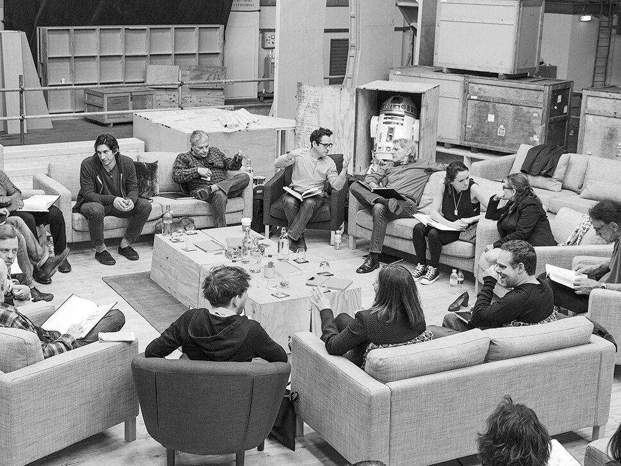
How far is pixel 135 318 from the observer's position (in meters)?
6.21

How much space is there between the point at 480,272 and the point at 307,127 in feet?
13.1

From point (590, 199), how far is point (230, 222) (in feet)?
10.6

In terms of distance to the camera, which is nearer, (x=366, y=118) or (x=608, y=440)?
(x=608, y=440)

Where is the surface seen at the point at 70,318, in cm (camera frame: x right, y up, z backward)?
(-128, -45, -473)

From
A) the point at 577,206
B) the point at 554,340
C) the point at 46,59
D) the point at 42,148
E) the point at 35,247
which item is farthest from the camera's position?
the point at 46,59

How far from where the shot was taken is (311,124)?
10060 millimetres

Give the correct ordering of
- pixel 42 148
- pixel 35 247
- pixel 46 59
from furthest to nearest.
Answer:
1. pixel 46 59
2. pixel 42 148
3. pixel 35 247

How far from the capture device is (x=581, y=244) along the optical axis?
6306mm

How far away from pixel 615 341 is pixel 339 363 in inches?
77.1

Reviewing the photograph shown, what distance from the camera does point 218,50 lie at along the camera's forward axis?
14.4 metres

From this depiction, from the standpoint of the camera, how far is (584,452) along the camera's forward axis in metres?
4.63

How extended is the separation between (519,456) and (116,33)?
465 inches

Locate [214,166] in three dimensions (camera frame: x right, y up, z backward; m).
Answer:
(-0.87, 0.59, -8.02)

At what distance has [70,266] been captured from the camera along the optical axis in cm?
720

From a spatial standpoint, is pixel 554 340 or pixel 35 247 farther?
pixel 35 247

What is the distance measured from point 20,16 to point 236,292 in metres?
9.44

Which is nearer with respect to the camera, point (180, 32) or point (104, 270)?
point (104, 270)

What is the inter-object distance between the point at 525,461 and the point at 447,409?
127 cm

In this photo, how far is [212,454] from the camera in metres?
4.08

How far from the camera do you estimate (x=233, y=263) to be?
6.26 meters

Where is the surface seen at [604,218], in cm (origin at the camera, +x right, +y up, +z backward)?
(178, 9, -549)

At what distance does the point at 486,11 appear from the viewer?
10.7 metres
